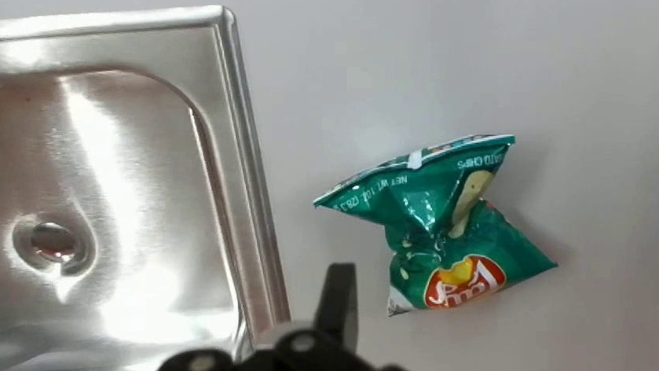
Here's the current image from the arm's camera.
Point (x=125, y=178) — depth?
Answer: approximately 52.5 cm
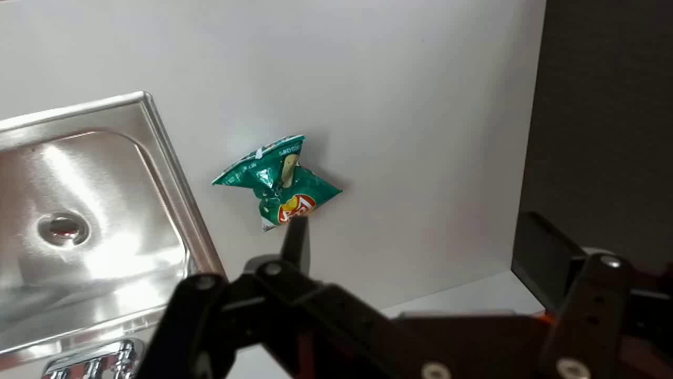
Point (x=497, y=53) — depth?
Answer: approximately 53.2 cm
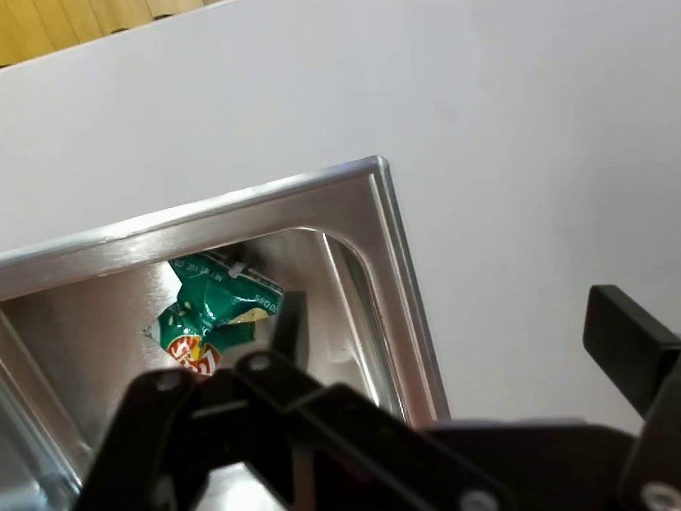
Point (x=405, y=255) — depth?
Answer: approximately 36.1 cm
